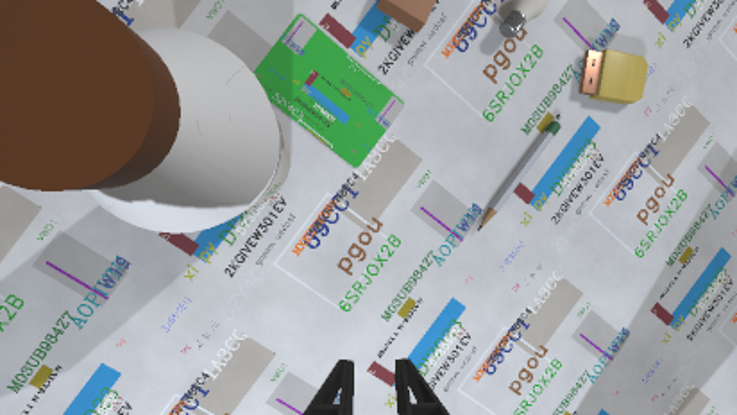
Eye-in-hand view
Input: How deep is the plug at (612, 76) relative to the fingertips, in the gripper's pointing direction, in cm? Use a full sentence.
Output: Along the tool axis, the plug at (612, 76) sits beyond the tool tip by 17.8 cm.
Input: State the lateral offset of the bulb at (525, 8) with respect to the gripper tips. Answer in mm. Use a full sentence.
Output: Taken left-right from the claw, the bulb at (525, 8) is located 97 mm to the right.
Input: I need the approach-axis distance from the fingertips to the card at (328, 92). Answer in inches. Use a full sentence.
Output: To be level with the card at (328, 92), the gripper must still advance 6.0 in.
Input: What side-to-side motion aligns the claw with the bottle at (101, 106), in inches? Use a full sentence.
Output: The arm's lateral step to align the jaws with the bottle at (101, 106) is 1.6 in to the left.
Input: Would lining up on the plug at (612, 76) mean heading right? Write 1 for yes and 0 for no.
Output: 1
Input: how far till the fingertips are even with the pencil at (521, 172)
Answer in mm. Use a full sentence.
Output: Moving straight along its axis, the tool tip reaches the level of the pencil at (521, 172) after 152 mm.
